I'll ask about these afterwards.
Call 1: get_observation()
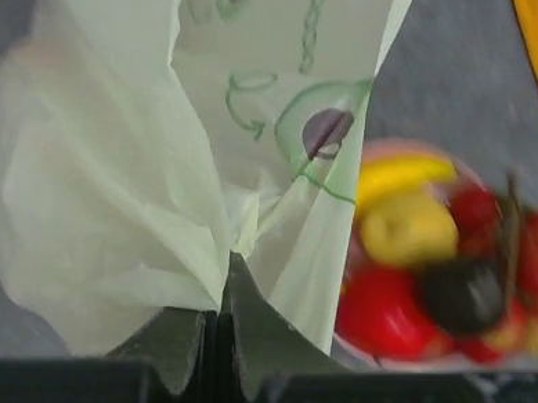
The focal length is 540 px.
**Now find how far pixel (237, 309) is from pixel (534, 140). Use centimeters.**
approximately 54.1 centimeters

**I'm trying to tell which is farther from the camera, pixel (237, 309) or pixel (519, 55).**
pixel (519, 55)

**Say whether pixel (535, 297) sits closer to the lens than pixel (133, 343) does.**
no

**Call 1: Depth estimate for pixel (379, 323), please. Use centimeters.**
approximately 41.8 centimeters

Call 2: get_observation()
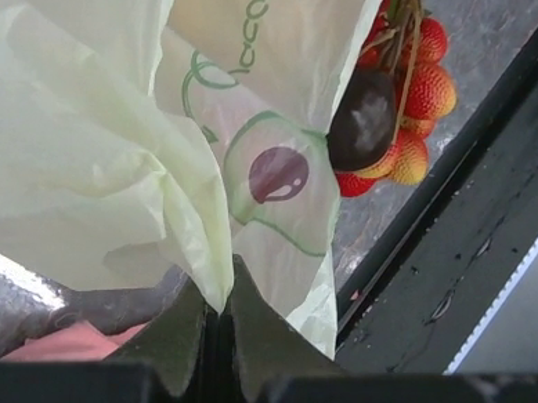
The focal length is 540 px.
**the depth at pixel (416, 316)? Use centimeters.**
approximately 50.2 centimeters

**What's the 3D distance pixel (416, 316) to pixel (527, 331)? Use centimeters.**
approximately 15.2 centimeters

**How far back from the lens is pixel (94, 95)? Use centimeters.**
approximately 12.9 centimeters

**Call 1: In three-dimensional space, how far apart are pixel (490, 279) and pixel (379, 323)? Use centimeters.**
approximately 8.6 centimeters

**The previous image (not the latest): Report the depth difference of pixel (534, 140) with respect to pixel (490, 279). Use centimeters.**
approximately 18.1 centimeters

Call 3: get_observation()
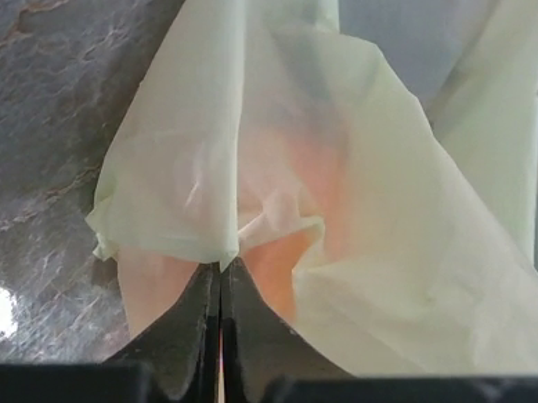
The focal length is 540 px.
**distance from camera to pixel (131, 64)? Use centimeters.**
approximately 13.8 centimeters

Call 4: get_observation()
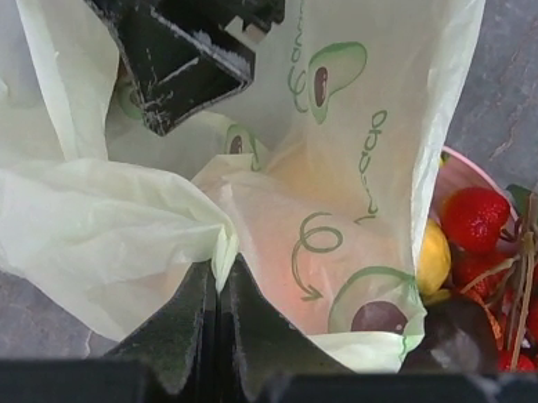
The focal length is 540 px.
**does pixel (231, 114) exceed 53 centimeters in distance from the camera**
no

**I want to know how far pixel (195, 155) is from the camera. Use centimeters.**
approximately 36.7 centimeters

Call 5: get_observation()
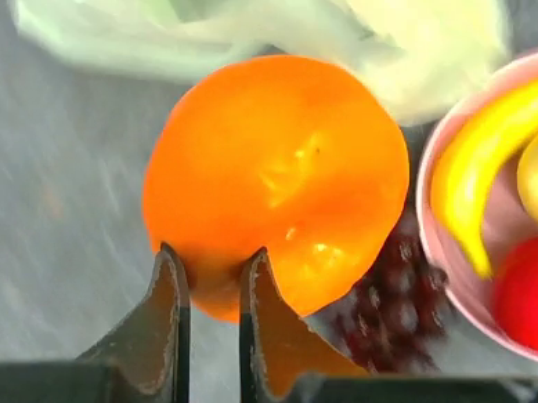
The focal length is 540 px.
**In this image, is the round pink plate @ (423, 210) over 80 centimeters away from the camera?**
no

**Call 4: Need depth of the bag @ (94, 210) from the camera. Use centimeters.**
approximately 16.5 centimeters

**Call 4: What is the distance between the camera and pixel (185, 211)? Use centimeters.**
approximately 16.4 centimeters

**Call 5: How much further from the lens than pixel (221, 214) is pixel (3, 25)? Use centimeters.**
approximately 32.1 centimeters

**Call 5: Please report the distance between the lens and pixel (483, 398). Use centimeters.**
approximately 3.3 centimeters

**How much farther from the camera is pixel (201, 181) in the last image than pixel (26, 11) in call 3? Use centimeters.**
3.2 centimeters

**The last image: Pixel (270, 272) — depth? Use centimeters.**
approximately 12.5 centimeters

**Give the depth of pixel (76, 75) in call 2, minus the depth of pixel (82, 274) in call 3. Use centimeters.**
-3.7 centimeters

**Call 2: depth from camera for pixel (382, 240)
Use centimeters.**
approximately 48.4 centimeters

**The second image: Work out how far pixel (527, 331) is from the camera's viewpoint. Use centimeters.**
approximately 57.4 centimeters

